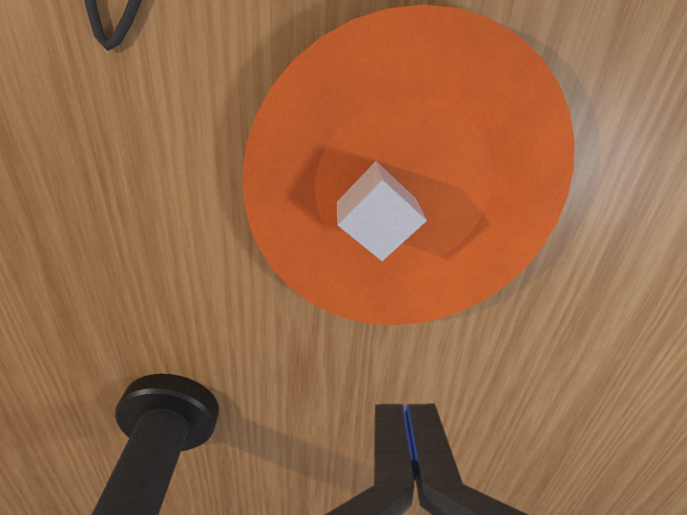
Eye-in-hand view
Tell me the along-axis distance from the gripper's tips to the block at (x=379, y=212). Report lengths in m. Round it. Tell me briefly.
Around 0.13 m forward.
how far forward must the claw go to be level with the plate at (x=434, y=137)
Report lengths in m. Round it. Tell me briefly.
The plate at (x=434, y=137): 0.17 m.
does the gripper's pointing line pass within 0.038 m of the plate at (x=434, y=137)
Nope
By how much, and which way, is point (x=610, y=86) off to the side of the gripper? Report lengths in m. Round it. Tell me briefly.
Something like 0.15 m right.
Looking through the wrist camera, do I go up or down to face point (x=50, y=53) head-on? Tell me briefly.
Looks like up.
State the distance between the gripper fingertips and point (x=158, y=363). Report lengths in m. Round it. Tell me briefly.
Close to 0.29 m.
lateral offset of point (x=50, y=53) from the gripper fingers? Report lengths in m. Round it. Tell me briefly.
It comes to 0.19 m left.
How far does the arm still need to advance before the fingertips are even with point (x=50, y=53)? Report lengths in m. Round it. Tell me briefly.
It's 0.17 m.
